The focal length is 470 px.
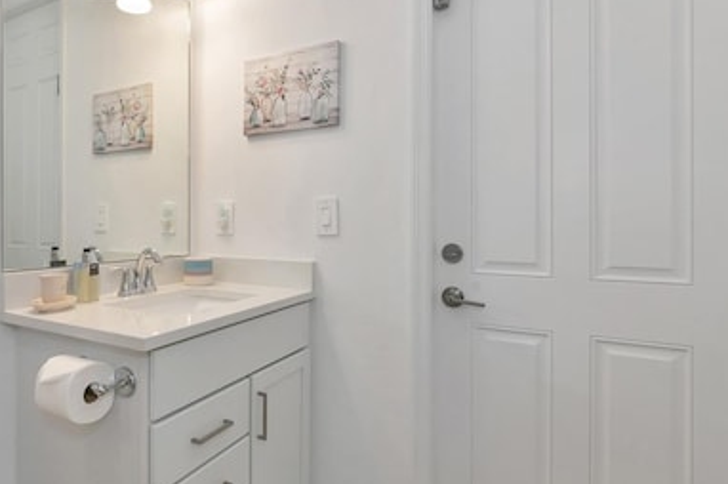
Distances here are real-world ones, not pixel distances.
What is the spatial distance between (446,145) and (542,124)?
259 mm

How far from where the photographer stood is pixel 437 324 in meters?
1.58

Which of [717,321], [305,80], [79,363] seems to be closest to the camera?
[79,363]

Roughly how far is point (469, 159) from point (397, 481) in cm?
103

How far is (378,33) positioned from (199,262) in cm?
98

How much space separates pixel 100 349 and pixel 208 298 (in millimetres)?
593

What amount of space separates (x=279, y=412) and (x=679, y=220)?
1.19 meters

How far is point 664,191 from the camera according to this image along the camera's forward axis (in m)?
1.38

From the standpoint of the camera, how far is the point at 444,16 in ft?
5.02

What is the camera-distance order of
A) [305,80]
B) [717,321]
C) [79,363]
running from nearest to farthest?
[79,363] → [717,321] → [305,80]

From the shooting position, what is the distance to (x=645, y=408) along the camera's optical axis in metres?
1.41

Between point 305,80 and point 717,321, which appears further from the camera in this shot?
point 305,80

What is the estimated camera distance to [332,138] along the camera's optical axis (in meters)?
1.59

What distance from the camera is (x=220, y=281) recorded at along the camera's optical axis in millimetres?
1699

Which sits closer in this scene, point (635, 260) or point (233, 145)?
point (635, 260)

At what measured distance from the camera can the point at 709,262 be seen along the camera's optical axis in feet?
4.44

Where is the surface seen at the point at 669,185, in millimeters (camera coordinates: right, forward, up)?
(738, 1374, 145)

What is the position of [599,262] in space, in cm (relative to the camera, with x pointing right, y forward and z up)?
(60, 143, -5)

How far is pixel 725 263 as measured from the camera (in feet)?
4.41

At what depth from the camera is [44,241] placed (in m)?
1.19

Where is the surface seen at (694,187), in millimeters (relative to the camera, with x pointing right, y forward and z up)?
(782, 1358, 138)

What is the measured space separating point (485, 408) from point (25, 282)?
139 cm
